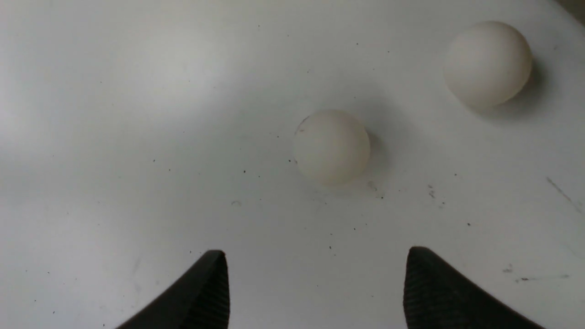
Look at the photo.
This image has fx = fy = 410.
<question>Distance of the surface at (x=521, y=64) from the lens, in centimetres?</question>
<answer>19.7</answer>
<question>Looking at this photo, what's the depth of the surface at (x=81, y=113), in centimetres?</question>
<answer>27.9</answer>
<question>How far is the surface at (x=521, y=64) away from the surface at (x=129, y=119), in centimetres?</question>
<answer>22.9</answer>
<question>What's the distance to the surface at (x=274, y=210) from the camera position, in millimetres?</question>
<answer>248</answer>
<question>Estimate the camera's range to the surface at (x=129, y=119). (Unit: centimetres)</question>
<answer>27.1</answer>
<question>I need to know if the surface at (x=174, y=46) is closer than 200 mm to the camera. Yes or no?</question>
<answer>No.</answer>
